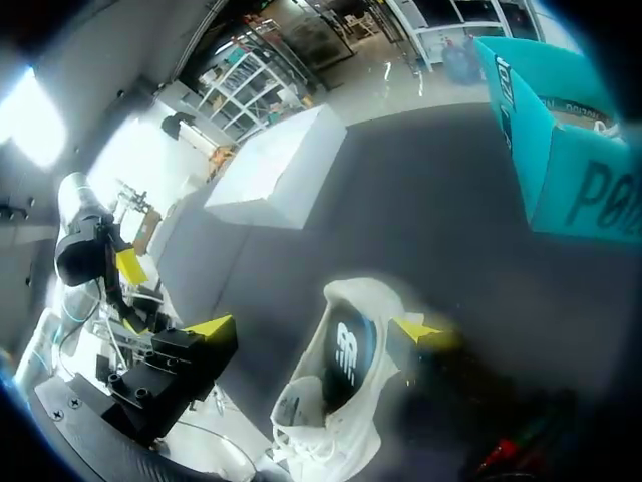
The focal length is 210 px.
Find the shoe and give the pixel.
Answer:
(341, 393)

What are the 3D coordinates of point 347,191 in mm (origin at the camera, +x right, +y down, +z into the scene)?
(61, -97, 382)

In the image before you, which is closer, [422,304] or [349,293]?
[349,293]

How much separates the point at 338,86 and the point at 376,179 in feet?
11.467

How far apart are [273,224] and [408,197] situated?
0.289 m

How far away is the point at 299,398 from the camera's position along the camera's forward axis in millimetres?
144

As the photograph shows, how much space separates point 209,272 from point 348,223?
18.74 inches

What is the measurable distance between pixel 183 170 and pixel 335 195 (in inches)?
184.71

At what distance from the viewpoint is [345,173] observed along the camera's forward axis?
0.408 m

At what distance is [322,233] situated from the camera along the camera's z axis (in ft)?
1.225

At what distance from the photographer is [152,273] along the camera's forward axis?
143.61 inches

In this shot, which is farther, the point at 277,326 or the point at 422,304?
the point at 277,326

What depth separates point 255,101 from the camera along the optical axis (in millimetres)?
3341

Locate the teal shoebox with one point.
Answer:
(562,152)

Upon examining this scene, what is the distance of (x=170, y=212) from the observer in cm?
191.9

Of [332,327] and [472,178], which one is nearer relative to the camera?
[332,327]

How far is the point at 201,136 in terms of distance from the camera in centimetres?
386.0

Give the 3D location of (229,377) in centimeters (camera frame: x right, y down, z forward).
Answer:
(-17.9, 28.0, 35.5)

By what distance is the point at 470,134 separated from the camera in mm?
257
